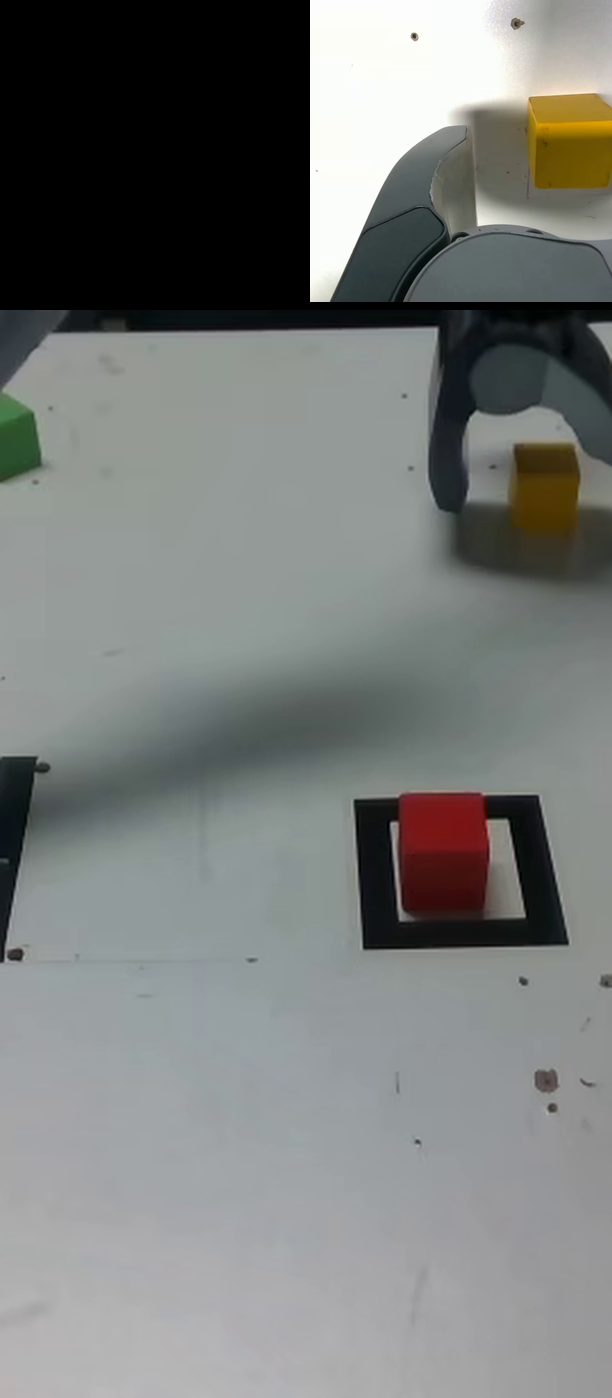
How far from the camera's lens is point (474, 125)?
16.5cm

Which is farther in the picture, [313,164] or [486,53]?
[313,164]

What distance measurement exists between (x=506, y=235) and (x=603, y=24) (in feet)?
0.413

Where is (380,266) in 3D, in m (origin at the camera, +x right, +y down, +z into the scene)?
(-0.020, 0.029, 0.062)

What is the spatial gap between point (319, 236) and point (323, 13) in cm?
20.7

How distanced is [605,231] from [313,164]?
24.6cm

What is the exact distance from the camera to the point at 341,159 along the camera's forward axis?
195 millimetres

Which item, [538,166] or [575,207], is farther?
[575,207]

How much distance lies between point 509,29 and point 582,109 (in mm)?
58

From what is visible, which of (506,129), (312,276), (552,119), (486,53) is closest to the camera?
(552,119)

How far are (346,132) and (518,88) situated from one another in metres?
0.125

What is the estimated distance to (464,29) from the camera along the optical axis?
0.446ft

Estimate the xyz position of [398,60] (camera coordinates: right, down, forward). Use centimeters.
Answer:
(-3.8, -5.5, 15.0)

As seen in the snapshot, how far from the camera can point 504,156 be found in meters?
0.174

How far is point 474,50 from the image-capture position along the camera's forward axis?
0.141m

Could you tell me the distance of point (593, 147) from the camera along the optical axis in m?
0.118

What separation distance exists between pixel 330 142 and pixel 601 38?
0.631 ft

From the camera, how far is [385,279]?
0.192 feet

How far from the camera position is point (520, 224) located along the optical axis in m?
0.205

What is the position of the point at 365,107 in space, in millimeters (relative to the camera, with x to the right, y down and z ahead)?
(-65, -30, 169)

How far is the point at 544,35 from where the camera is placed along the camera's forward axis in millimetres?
131

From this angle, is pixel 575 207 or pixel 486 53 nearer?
pixel 486 53

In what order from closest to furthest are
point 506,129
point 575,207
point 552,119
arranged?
point 552,119 < point 506,129 < point 575,207
